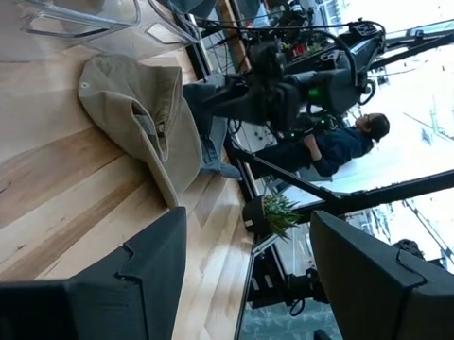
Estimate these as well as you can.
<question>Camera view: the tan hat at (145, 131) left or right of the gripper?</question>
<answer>left</answer>
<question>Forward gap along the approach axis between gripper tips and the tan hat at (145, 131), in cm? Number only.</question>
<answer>25.6</answer>
